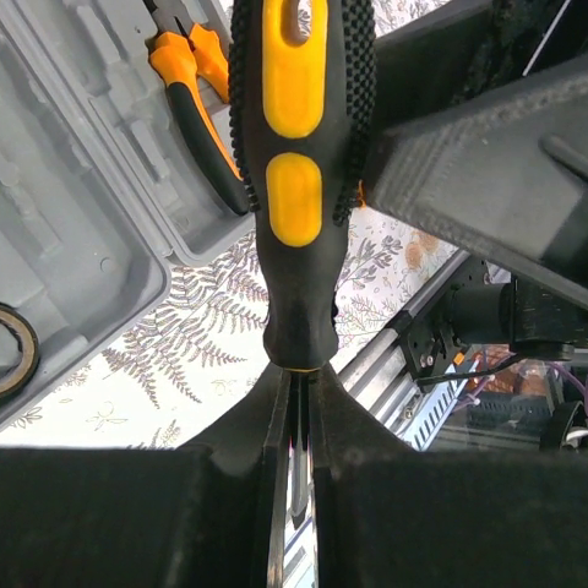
Question: How big is the gap between the gripper tips and the black-and-yellow screwdriver in inches?
Answer: About 3.2 inches.

Question: How big is the gap between the gripper tips and the orange-handled pliers in inches?
Answer: About 7.6 inches.

Question: How big is the gap between the gripper tips and the open grey tool case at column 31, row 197 in inches?
Answer: About 6.4 inches.

